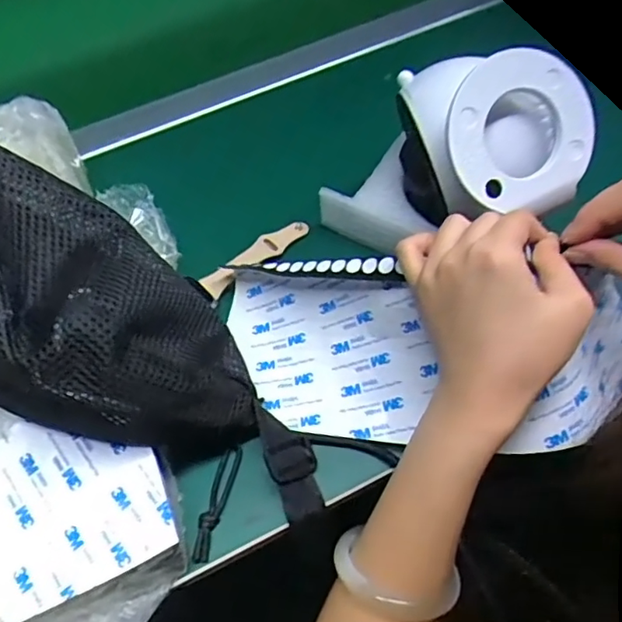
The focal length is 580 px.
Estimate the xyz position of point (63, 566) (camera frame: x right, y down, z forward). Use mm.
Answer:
(-119, 123, 279)

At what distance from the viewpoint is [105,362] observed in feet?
0.837

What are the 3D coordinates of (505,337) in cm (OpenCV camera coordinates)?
(8.4, 1.1, 24.9)

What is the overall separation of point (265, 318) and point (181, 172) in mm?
272

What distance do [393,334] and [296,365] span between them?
6.7cm

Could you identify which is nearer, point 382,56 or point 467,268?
point 467,268

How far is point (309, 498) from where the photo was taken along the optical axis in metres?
0.327

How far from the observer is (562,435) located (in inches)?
11.75

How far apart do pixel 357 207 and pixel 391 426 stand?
0.152 m

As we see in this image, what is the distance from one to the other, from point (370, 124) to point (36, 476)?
1.641 feet

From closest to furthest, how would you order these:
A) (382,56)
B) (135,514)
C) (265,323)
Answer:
(135,514) → (265,323) → (382,56)

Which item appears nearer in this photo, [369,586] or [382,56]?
[369,586]

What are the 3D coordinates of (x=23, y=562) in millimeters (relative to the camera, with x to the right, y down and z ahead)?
(-139, 122, 281)

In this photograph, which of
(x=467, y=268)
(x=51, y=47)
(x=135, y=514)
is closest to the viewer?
(x=467, y=268)

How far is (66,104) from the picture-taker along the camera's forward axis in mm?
1082

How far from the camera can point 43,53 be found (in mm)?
974

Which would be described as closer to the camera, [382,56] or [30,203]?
[30,203]

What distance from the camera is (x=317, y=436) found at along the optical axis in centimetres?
34.4

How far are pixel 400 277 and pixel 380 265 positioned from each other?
0.045ft

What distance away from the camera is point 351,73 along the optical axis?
0.571m

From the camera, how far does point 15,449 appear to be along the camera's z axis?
0.314 metres

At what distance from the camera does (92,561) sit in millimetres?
280

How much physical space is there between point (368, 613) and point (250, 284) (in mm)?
214
